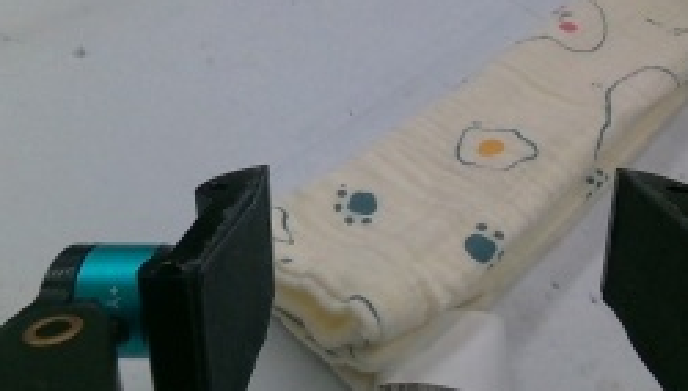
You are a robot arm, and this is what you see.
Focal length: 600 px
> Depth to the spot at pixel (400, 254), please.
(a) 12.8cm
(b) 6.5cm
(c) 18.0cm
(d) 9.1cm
(c) 18.0cm
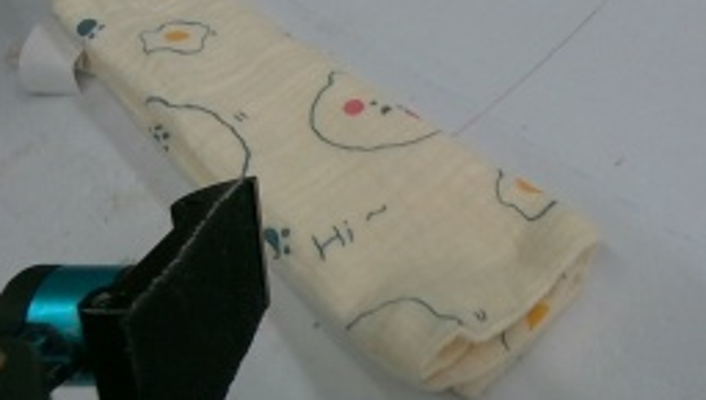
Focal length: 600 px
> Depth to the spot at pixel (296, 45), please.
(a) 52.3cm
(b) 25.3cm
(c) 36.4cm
(b) 25.3cm
